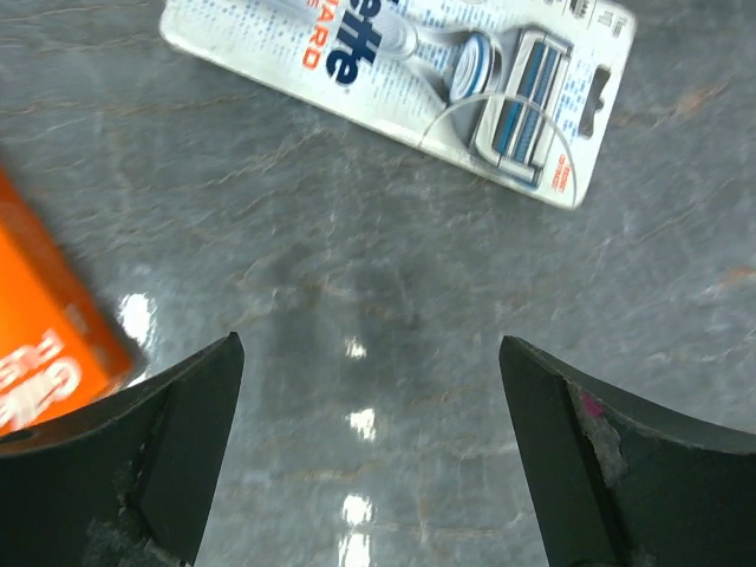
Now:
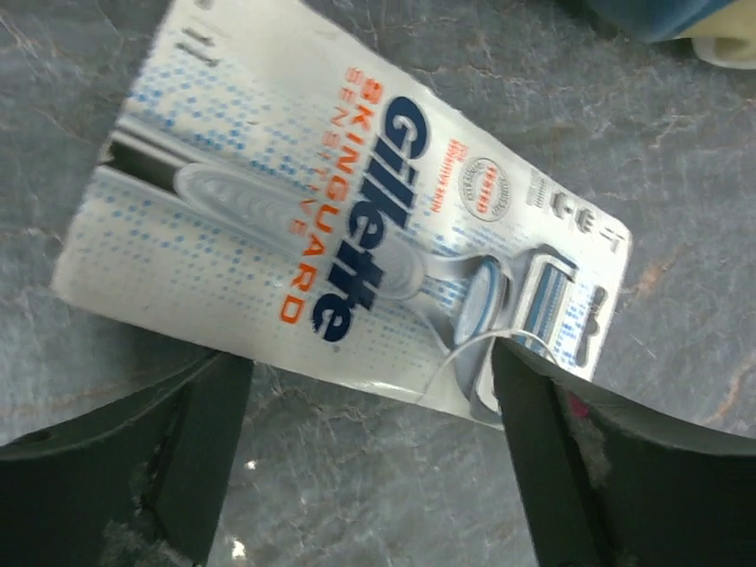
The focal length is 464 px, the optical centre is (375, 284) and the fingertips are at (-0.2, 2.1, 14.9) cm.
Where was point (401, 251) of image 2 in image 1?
[394, 20]
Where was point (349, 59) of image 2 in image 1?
out of view
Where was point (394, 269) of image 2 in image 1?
[390, 33]
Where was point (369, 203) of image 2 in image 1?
out of view
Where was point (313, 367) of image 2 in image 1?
[329, 102]
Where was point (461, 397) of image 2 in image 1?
[460, 145]
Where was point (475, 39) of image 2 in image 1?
out of view
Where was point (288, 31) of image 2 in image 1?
out of view
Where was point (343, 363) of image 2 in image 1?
[353, 103]
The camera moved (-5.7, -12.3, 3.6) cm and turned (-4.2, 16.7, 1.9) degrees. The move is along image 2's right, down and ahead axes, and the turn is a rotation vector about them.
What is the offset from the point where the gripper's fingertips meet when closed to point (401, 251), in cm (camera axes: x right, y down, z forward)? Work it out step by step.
Match in image 1: (394, 20)
Lens distortion: small
Without the rotation = (394, 20) rotated by (4.2, -16.7, -1.9) degrees = (244, -36)
Parallax in y = -36 - 251 = -287 px
Pixels from centre = -36 - 284 = -320 px
Depth = (focal length · move down - pixels from centre · move ahead) / parallax = (464 · (-12.3) - (-320) · 3.6) / (-287) = (-5707.2 - (-1152)) / (-287) = -4555.2 / (-287) = 15.9 cm
Right of the camera = (x - centre x) · depth / focal length = (401 - 375) · 15.9 / 464 = 0.9 cm
Down from the camera = (y - centre y) · depth / focal length = (251 - 284) · 15.9 / 464 = -1.1 cm
Offset = (right, down, depth) - fingertips = (0.9, -1.1, 15.9) - (-0.2, 2.1, 14.9) = (1.1, -3.2, 1.0) cm
Between the fingers? no
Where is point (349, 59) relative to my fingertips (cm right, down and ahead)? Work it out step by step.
Match in image 1: out of view, so can't triangulate
Depth by eye ≈ 14.3 cm
Right of the camera = (x - centre x) · depth / focal length = (349 - 375) · 14.3 / 464 = -0.8 cm
Down from the camera = (y - centre y) · depth / focal length = (59 - 284) · 14.3 / 464 = -6.9 cm
Offset = (right, down, depth) - fingertips = (-0.8, -6.9, 14.3) - (-0.2, 2.1, 14.9) = (-0.6, -9.0, -0.6) cm
Between the fingers? no
